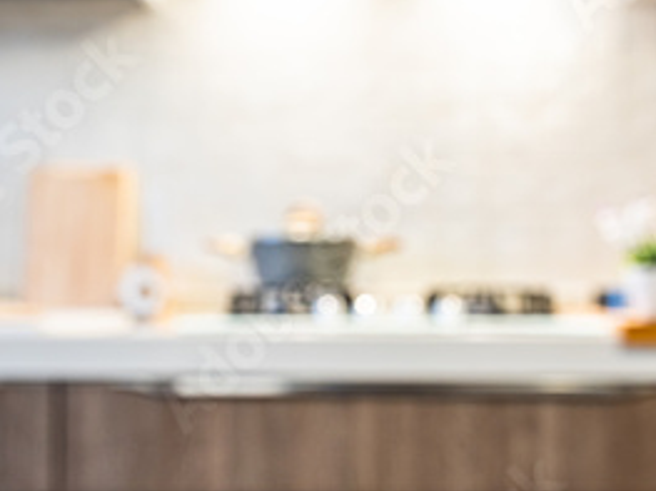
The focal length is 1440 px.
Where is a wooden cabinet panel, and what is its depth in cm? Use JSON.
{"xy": [395, 442], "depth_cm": 191.2}
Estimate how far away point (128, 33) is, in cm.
238.9
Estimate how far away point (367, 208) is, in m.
2.379
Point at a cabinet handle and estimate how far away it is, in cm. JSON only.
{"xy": [365, 387], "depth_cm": 192.5}
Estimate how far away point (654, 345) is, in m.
1.924
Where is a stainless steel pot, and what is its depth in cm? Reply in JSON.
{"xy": [303, 252], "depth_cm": 213.9}
